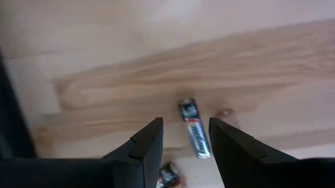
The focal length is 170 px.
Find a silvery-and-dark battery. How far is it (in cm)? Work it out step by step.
Position in the image: (194, 130)
Opposite edges: (185, 99), (204, 158)
Apparent span = √((204 − 185)² + (158 − 99)²) = 62 px
Real span ≈ 5.2 cm
Depth = focal length × real span ÷ apparent span = 170 × 5.2 ÷ 62 = 14.3 cm
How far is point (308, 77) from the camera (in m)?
0.12
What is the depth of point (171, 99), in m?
0.14
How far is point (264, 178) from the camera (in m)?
0.05
